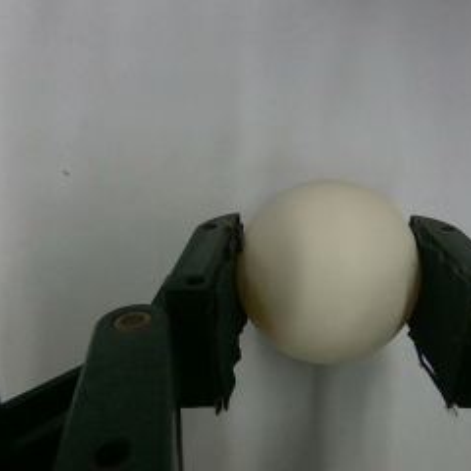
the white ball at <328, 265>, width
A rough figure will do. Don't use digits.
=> three centimetres
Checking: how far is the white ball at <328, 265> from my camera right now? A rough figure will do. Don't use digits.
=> seven centimetres
